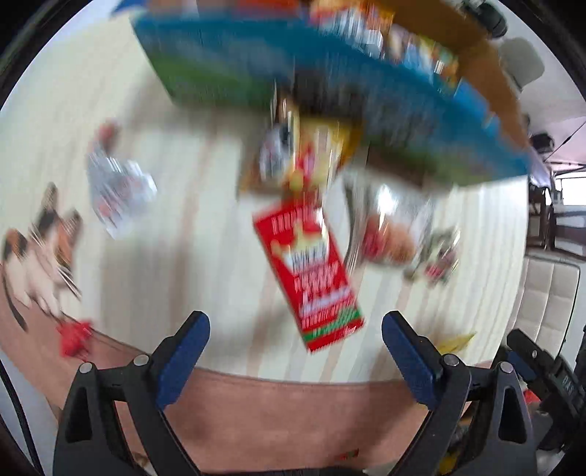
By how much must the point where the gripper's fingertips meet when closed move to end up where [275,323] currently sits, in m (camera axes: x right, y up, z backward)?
(-0.016, -0.029, -0.050)

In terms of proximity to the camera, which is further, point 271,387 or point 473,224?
point 473,224

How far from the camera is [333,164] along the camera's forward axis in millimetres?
147

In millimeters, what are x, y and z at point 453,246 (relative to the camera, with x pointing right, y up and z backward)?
(180, 1, -210)

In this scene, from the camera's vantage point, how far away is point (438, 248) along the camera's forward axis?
0.204 meters

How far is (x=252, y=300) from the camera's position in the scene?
175 millimetres

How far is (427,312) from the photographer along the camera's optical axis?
0.212 meters

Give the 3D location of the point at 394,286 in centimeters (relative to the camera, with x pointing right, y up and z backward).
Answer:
(9.5, -3.7, -19.9)

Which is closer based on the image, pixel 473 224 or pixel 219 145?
pixel 219 145

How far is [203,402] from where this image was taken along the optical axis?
174 millimetres

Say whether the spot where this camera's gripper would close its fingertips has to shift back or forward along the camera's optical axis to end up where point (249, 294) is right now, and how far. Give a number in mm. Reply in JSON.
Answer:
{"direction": "forward", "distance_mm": 44}

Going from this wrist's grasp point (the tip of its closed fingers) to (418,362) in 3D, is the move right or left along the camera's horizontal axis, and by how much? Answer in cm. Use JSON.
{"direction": "right", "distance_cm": 4.5}

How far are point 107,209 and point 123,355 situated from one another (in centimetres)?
14.1

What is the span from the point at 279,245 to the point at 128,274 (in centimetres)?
13.5

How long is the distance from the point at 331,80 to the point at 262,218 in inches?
4.40

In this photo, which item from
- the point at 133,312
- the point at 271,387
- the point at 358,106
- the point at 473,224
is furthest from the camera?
the point at 473,224

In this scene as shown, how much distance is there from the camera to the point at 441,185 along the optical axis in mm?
202

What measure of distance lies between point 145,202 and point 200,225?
0.176 ft

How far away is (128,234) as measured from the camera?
151 millimetres

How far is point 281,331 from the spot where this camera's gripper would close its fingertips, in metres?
0.064

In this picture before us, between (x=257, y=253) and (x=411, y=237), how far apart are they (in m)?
0.144

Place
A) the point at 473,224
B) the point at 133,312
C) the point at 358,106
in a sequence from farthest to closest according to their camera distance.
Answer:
the point at 473,224 > the point at 133,312 > the point at 358,106

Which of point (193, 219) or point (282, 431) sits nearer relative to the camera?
point (193, 219)

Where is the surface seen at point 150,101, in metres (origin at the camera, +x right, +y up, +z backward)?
(-0.133, 0.135, -0.142)

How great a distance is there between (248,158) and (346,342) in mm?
184

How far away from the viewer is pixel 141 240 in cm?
15.4

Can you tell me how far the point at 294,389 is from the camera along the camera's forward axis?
0.190 metres
